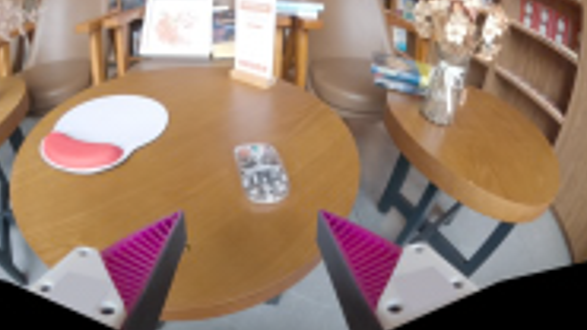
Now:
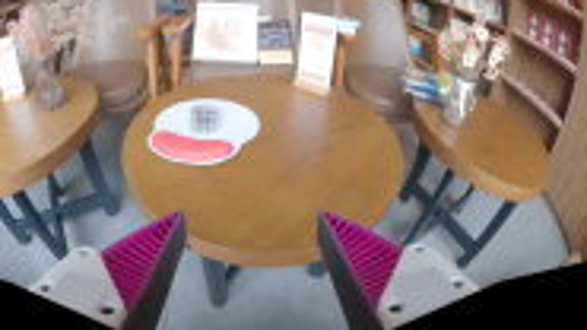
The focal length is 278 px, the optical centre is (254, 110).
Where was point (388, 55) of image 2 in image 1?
[363, 45]
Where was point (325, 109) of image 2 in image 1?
[263, 105]
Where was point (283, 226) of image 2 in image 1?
hidden
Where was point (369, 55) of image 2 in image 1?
[341, 46]
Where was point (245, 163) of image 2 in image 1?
[127, 174]
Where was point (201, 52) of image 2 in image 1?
[150, 47]
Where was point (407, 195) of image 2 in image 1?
[386, 205]
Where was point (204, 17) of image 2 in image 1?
[155, 9]
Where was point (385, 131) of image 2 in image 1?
[339, 132]
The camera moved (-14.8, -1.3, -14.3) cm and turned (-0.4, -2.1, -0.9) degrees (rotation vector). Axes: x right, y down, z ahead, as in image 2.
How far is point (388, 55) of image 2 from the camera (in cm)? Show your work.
Match in image 1: (363, 45)
Lens distortion: too large to triangulate
Depth by eye ≈ 136.9 cm
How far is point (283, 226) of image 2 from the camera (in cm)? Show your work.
Match in image 1: hidden, so can't triangulate
Depth by eye ≈ 38.5 cm
